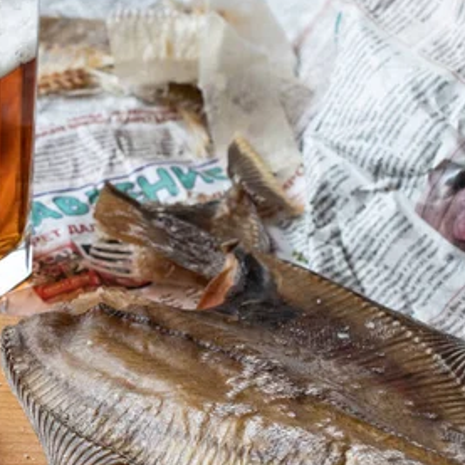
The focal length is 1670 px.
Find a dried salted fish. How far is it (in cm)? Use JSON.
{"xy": [190, 225], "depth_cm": 78.4}
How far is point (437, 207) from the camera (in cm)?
78.0
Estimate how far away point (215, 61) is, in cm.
90.0
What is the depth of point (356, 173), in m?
0.83
